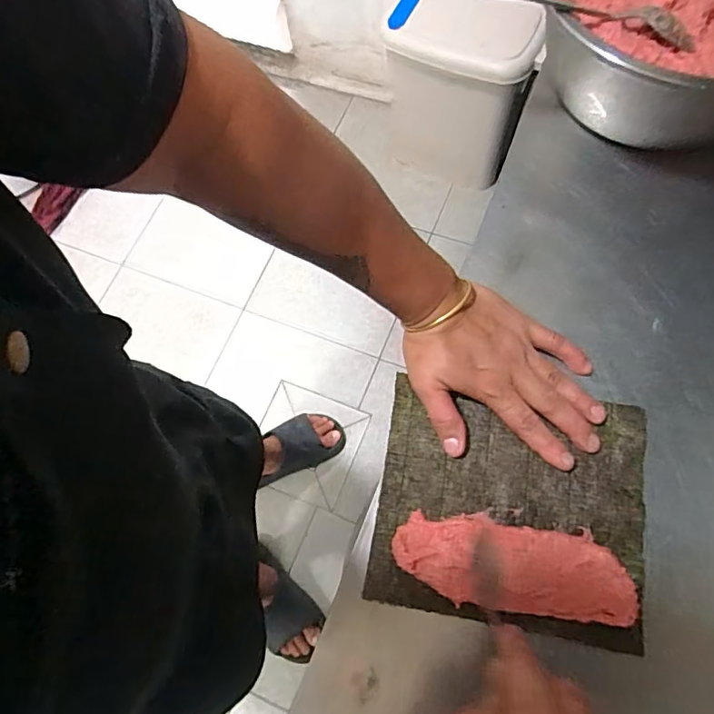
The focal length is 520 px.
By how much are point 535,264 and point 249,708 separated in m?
1.087

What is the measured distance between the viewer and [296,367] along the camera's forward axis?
52.94 inches

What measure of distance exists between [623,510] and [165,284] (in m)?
1.292

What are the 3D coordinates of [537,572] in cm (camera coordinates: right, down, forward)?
(13.3, 15.9, 38.6)

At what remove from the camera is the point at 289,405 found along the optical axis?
4.254 feet

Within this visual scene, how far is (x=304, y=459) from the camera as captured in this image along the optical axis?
1236mm

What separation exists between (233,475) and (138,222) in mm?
1095

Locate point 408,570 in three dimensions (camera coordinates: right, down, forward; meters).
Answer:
(0.038, 0.160, 0.391)

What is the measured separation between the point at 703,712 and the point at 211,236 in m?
1.385

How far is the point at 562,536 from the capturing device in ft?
1.295

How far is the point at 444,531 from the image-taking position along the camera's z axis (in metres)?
0.404

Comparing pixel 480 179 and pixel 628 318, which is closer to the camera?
pixel 628 318

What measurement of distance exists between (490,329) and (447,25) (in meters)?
0.920

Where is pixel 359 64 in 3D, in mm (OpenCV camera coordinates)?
(7, -879, 1571)

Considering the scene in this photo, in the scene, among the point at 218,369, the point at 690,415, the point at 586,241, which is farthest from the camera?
the point at 218,369

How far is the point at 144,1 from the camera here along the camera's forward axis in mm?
219

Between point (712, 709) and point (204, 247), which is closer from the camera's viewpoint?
point (712, 709)

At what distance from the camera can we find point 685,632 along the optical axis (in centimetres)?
37.8

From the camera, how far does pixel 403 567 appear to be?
39.3 cm

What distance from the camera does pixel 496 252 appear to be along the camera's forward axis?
1.619ft

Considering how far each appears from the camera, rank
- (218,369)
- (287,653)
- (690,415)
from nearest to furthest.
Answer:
1. (690,415)
2. (287,653)
3. (218,369)

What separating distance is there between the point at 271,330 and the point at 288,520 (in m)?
0.486

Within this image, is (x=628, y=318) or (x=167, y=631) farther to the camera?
(x=628, y=318)
